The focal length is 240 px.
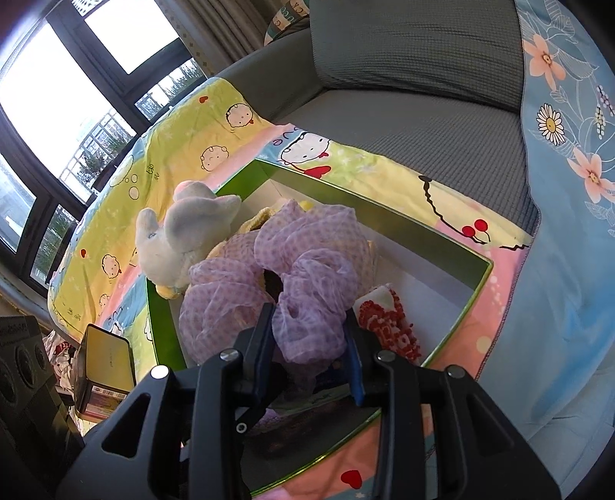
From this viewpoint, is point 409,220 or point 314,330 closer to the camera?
point 314,330

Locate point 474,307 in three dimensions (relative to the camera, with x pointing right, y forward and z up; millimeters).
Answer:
(123, 142, -41)

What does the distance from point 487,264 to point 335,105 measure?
50.6 centimetres

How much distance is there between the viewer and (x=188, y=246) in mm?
167

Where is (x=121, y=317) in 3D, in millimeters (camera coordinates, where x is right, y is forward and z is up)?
(-409, 379, -141)

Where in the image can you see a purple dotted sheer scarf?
[300, 265]

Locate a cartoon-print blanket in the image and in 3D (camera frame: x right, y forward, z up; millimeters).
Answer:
(173,127), at (-345, 466, 317)

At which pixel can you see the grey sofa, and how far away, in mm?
[423,127], 295 mm

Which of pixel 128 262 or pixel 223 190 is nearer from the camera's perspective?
pixel 223 190

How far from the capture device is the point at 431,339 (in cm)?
14.3

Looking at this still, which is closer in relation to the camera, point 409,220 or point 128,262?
point 409,220

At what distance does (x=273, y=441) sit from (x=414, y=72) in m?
0.565

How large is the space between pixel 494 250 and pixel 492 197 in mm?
71

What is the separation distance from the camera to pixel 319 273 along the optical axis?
0.341ft

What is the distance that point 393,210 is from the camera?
13.3cm

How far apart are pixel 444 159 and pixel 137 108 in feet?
4.367

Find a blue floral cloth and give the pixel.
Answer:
(569, 192)

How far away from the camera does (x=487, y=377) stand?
11.1 cm

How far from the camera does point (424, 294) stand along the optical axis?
164 mm

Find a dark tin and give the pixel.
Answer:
(104, 369)

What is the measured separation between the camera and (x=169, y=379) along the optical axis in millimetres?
61

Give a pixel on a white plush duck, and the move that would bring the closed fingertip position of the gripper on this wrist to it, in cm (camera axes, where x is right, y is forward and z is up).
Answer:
[185, 235], offset (-9.4, 3.1, 4.9)

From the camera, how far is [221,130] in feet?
1.679
